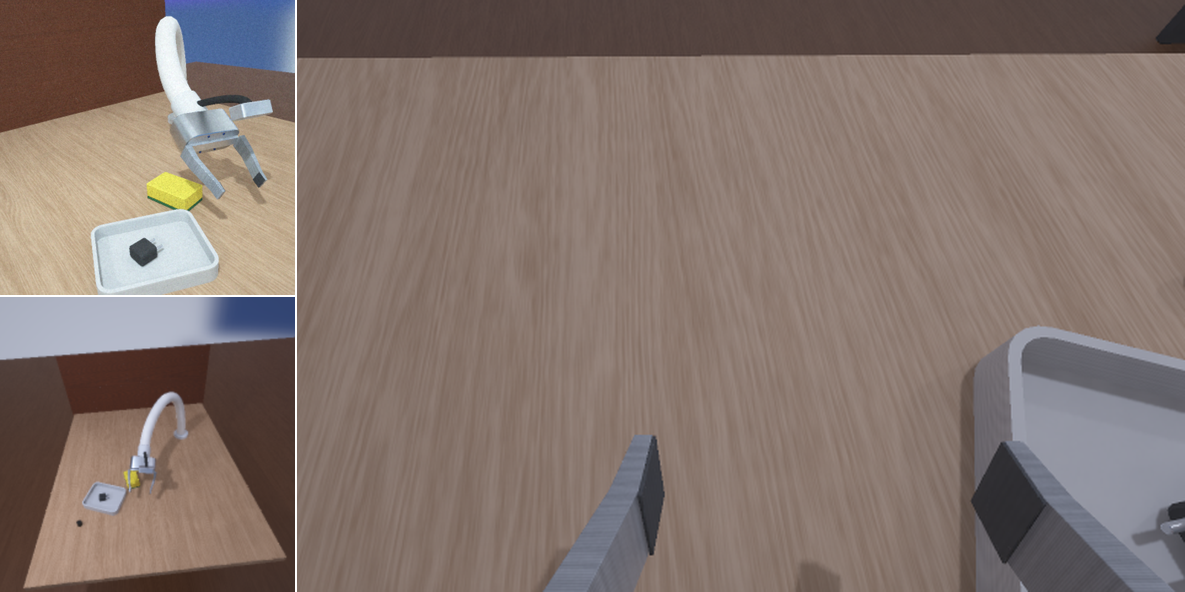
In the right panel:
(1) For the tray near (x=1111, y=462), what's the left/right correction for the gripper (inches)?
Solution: From here, 5.8in to the right.
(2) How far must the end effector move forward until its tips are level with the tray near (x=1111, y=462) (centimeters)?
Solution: Estimated 5.8cm.
